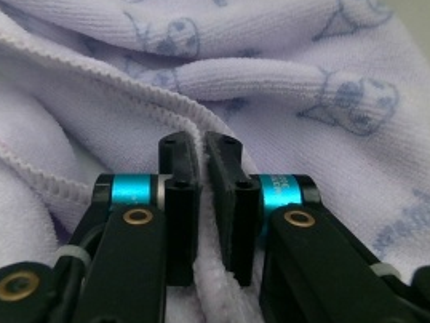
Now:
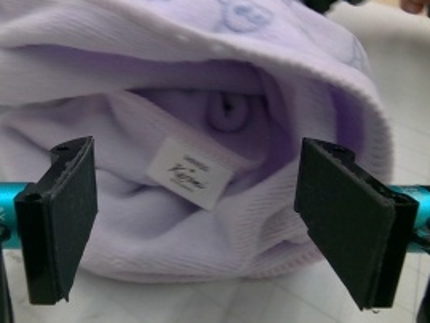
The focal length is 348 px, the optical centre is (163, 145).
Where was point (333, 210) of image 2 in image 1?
on the gripper
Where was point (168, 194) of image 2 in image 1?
out of view
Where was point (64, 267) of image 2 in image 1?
on the gripper
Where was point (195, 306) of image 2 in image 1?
out of view
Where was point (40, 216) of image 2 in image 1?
on the gripper
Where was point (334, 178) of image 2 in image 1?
on the gripper
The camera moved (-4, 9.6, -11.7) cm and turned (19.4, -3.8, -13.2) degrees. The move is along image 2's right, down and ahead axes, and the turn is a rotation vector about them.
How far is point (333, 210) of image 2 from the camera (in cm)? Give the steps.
In image 1: it moves with the camera, so can't triangulate
Estimated depth ~ 8.2 cm
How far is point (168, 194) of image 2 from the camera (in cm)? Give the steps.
In image 1: out of view, so can't triangulate
Estimated depth ~ 14.5 cm
